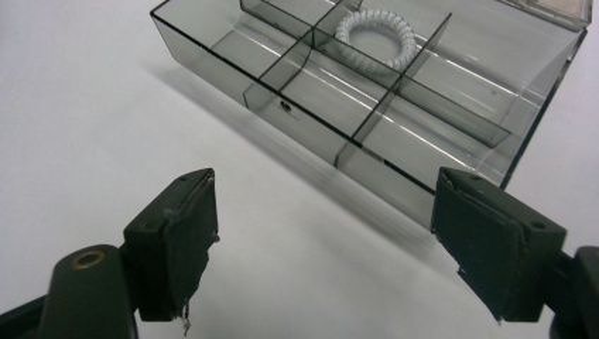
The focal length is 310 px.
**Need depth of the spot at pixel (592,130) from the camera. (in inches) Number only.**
6.9

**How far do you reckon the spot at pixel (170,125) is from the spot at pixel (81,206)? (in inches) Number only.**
2.5

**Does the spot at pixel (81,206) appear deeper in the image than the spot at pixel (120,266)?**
Yes.

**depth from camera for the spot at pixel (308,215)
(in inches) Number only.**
6.2

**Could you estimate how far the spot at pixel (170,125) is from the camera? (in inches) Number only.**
7.1

